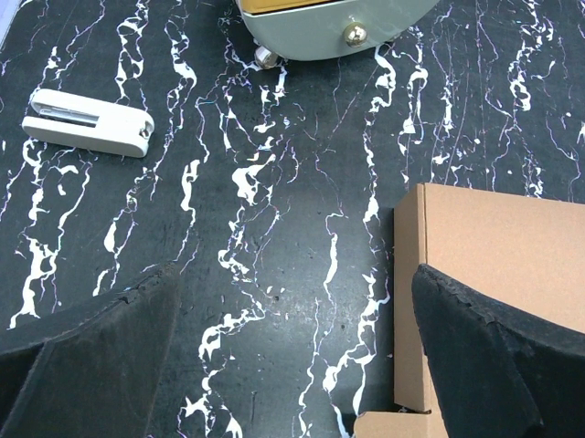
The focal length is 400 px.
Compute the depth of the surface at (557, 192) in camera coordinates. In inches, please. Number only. 16.7
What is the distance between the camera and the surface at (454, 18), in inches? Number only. 19.3
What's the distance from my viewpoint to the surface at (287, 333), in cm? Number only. 34.0
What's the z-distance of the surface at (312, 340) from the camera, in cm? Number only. 34.1
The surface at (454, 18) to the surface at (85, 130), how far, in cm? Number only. 44.6
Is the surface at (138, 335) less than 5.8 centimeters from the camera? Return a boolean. False
